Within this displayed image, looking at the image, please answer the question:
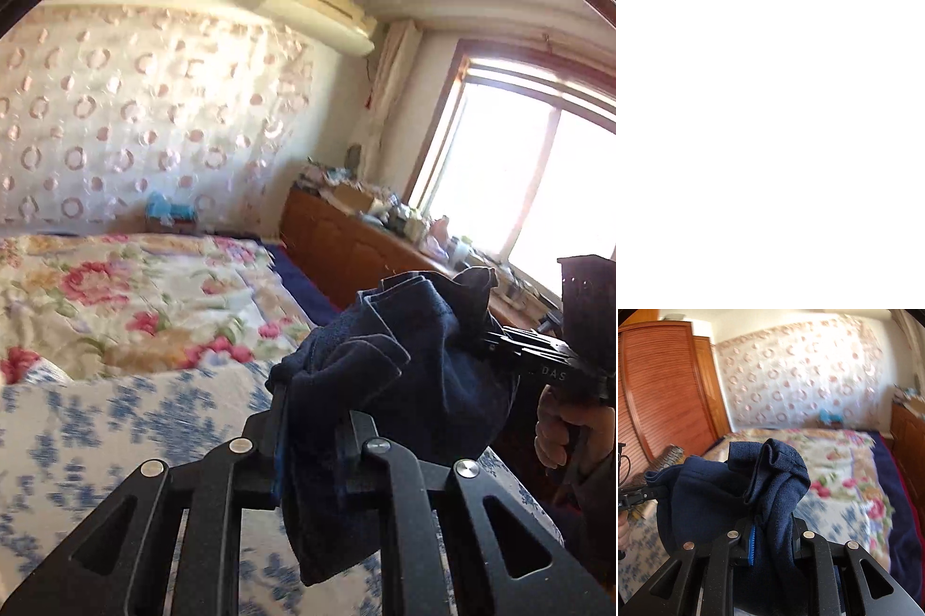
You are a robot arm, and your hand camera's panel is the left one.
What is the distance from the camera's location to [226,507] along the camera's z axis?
1.98 inches

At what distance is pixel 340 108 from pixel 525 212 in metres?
1.493

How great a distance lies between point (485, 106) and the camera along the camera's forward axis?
1.272 meters

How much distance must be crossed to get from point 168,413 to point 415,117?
7.141 ft

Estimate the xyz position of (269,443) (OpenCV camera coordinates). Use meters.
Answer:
(-0.011, 0.037, 0.074)

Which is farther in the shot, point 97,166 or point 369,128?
point 369,128

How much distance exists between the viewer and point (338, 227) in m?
1.751

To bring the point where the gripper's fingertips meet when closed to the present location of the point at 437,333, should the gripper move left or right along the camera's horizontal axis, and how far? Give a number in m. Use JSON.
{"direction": "right", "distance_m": 0.055}

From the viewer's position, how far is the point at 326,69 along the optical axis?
157.1cm

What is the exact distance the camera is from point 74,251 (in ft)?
2.672

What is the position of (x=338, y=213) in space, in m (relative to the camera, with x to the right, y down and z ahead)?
(0.190, -0.581, 1.743)

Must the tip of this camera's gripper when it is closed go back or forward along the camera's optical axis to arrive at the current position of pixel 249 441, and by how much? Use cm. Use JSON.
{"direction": "back", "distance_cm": 5.6}

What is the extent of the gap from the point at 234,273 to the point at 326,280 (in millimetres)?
934

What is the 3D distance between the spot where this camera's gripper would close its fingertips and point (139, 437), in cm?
18.9

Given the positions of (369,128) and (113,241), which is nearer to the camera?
(113,241)

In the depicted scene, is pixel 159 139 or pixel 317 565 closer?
pixel 317 565

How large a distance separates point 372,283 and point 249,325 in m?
0.939

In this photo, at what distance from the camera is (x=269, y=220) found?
2.161 metres

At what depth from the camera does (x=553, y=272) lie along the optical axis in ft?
3.770

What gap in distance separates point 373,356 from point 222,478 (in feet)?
0.194

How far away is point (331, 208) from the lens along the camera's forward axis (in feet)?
5.870

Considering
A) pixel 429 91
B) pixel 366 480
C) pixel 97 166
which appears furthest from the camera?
pixel 429 91

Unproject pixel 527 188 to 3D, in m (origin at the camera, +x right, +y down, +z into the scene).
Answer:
(1.221, -0.686, 1.193)

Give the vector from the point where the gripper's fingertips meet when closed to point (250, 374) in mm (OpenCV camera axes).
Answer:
(-66, 36, 194)

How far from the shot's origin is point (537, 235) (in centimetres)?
120.5

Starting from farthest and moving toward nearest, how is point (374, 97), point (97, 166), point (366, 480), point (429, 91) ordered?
point (374, 97) > point (429, 91) > point (97, 166) > point (366, 480)

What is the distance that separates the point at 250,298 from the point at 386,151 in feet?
5.358
